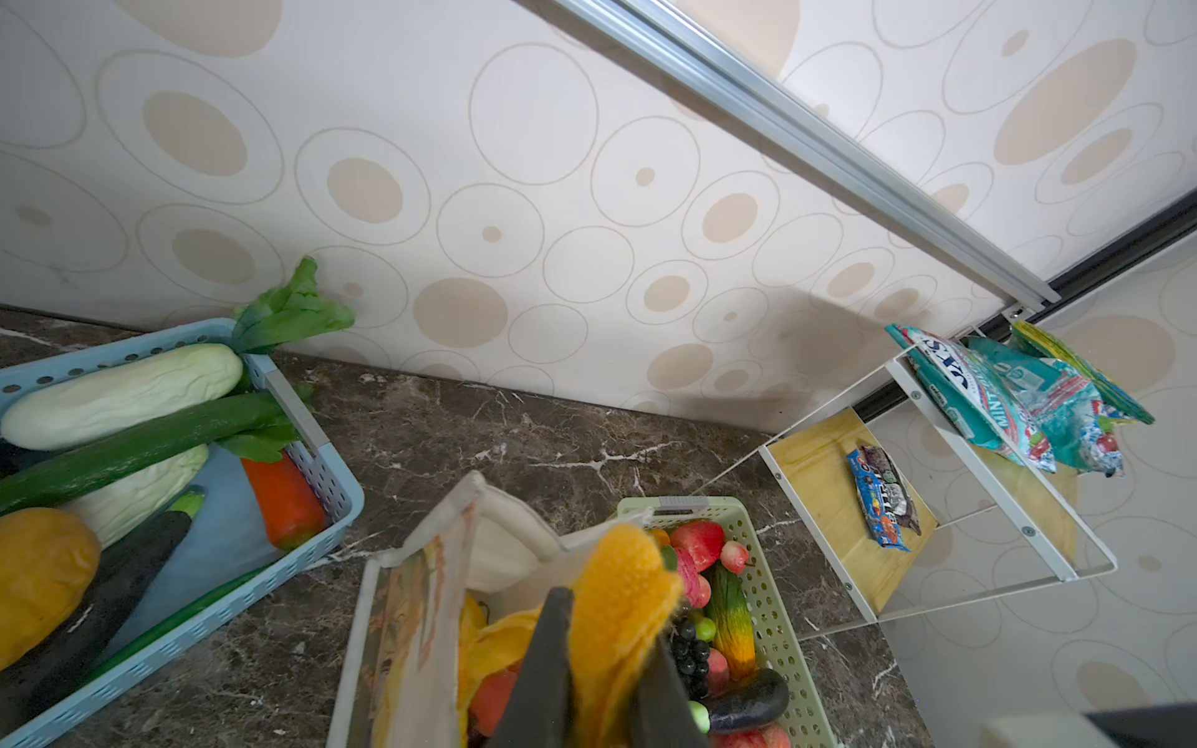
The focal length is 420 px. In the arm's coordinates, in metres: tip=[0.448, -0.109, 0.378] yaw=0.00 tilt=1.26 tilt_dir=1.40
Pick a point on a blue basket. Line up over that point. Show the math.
Blue basket: at (330, 479)
Going straight down, the gripper lands at: (590, 617)
Error right in the picture ~ -0.089 m
Error up in the picture ~ 0.154 m
Picture right, in the arm's axes = (cos(yaw), sin(yaw)) = (cos(0.00), sin(0.00)) = (1.000, 0.000)
Picture up, in the arm's axes = (-sin(yaw), cos(yaw)) = (0.000, 1.000)
Move = error right * picture right + error up * picture up = -0.089 * (1.000, 0.000) + 0.154 * (0.000, 1.000) = (-0.089, 0.154) m
New position = tip + move = (0.448, -0.109) + (-0.089, 0.154) = (0.359, 0.045) m
Distance to move = sqrt((-0.089)**2 + 0.154**2) = 0.178 m
Lined up already (within 0.02 m)? 0.178 >= 0.02, so no
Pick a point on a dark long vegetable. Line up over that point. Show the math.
Dark long vegetable: at (97, 463)
Going straight down, the gripper lands at: (590, 617)
Error right in the picture ~ -0.223 m
Error up in the picture ~ 0.128 m
Picture right, in the arm's axes = (cos(yaw), sin(yaw)) = (cos(0.00), sin(0.00)) = (1.000, 0.000)
Picture up, in the arm's axes = (-sin(yaw), cos(yaw)) = (0.000, 1.000)
Move = error right * picture right + error up * picture up = -0.223 * (1.000, 0.000) + 0.128 * (0.000, 1.000) = (-0.223, 0.128) m
New position = tip + move = (0.448, -0.109) + (-0.223, 0.128) = (0.225, 0.019) m
Distance to move = sqrt((-0.223)**2 + 0.128**2) = 0.257 m
Lined up already (within 0.02 m)? 0.257 >= 0.02, so no
